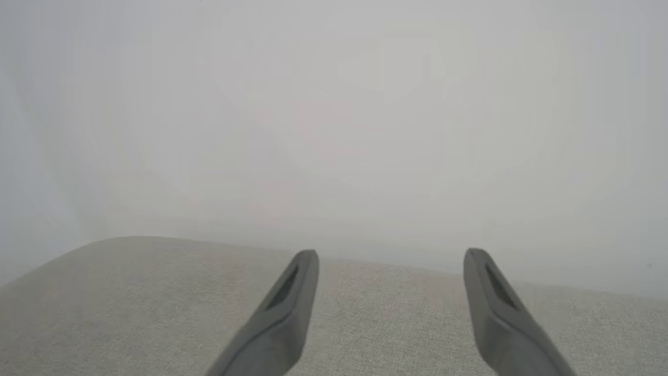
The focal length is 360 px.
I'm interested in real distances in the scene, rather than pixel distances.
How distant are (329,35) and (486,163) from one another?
285mm

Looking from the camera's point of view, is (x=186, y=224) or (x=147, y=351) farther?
(x=186, y=224)

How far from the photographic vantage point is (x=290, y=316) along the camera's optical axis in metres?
0.085

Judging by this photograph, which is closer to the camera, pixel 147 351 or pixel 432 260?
pixel 147 351

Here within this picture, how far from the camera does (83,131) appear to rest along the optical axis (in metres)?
0.812

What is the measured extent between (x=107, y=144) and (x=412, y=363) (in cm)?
76.8

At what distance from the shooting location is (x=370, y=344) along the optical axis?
1.042 ft

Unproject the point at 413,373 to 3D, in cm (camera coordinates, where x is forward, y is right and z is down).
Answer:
(28.1, 6.4, 15.1)

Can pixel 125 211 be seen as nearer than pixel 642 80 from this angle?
No

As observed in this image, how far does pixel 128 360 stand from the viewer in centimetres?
34.6

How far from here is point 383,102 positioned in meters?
0.518

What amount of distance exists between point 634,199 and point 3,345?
0.763 m

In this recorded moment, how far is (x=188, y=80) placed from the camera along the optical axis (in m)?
0.641

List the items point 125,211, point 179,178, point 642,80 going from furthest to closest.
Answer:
point 125,211 > point 179,178 > point 642,80

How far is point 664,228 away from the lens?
0.426m

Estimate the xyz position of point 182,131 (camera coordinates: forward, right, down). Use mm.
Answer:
(696, -271, -101)

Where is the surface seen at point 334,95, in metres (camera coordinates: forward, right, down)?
(0.544, 0.002, -0.137)

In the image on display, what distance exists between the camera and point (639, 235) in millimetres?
443

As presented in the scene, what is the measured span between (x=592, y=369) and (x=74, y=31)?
921mm

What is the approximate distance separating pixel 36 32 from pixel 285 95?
1.807 ft

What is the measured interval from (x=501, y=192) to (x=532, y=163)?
2.37 inches

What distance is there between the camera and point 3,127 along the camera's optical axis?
0.889 metres

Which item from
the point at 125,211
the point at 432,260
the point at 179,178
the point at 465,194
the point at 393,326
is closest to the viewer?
the point at 393,326
